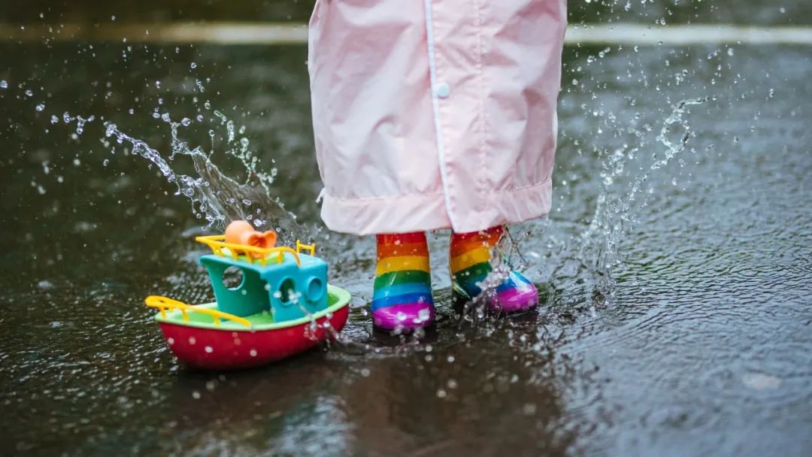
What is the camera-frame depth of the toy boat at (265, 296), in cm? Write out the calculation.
Edges: (144, 300), (350, 300)
Physical size across the view: about 24.2 cm
Size in the image = 350 - 144 = 206 px
Focal length: about 2780 px
Distance from the camera = focal length * physical size / size in the image = 2780 * 24.2 / 206 = 326.6 cm
